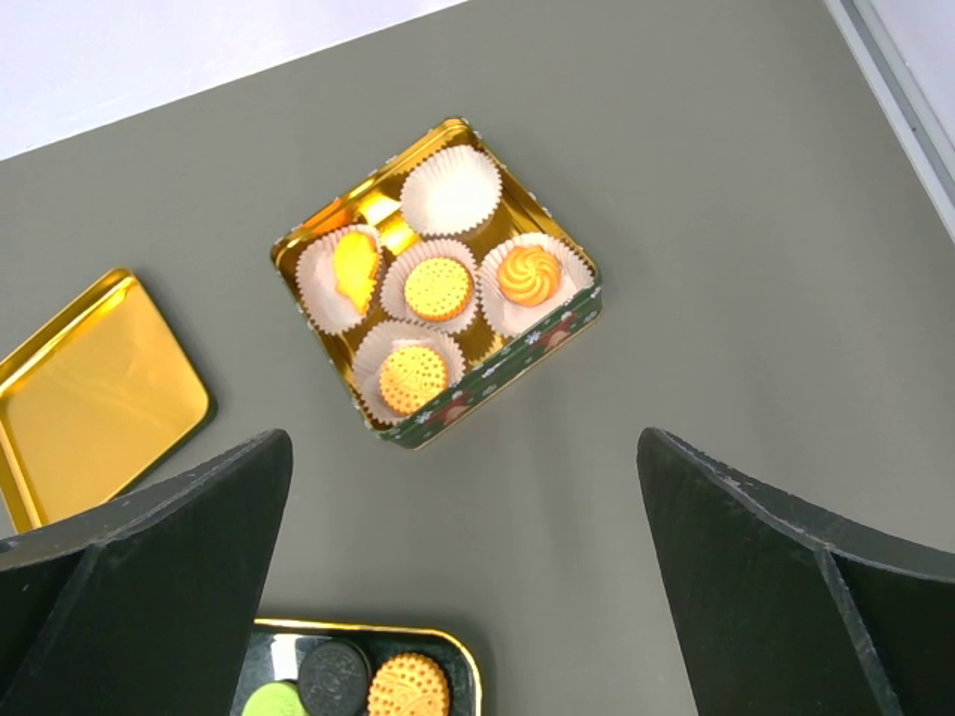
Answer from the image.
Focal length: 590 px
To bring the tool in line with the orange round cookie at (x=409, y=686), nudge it left.
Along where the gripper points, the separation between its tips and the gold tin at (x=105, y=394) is 0.202 m.
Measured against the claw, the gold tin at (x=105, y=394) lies left.
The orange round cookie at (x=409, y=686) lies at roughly 0.335 m from the camera.
